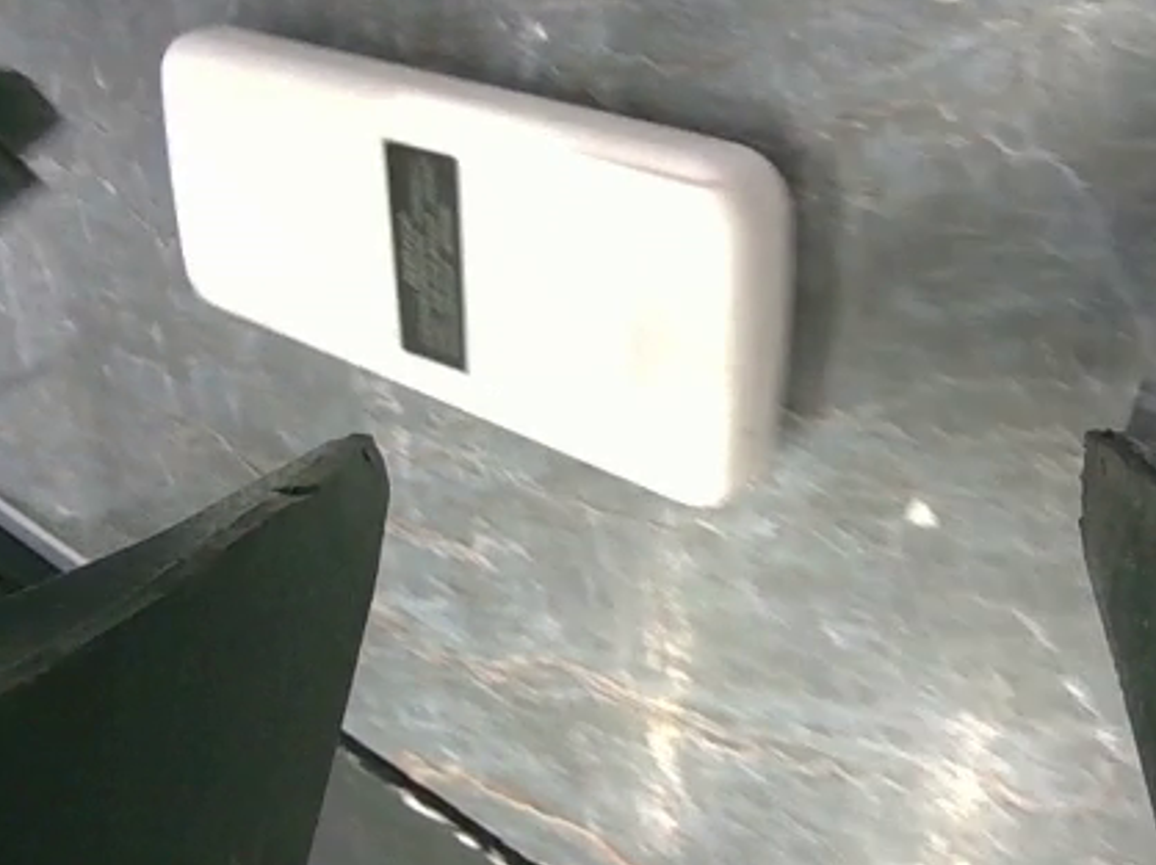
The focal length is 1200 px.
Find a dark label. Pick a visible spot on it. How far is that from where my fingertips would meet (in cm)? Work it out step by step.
Where the fingertips would meet: at (729, 462), depth ≈ 14.9 cm
Dark label: at (424, 175), depth ≈ 18.8 cm
Forward = object depth − fingertip depth = 18.8 − 14.9 = 3.9 cm
Right of the fingertips ≈ -4.8 cm
Down from the fingertips ≈ -4.0 cm
Total distance = √(forward² + right² + down²) = √(3.9² + (-4.8)² + (-4.0)²) = 7.4 cm
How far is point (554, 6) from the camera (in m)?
0.187
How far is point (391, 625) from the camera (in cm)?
26.7
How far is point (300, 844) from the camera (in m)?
0.122
